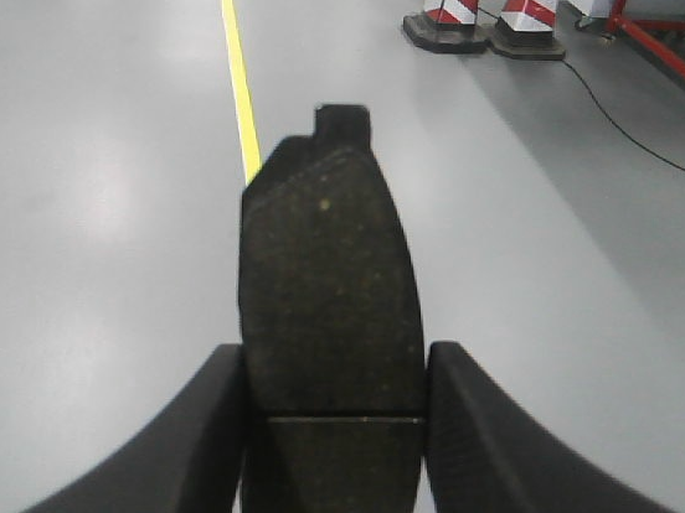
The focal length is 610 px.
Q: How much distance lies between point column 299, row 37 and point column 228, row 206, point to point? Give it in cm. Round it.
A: Around 132 centimeters, point to point.
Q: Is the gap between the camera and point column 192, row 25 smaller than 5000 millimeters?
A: yes
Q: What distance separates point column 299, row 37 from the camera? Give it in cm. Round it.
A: Around 276 centimeters.
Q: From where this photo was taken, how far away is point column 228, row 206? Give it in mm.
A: 1766 millimeters or so.
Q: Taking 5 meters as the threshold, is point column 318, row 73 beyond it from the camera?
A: no
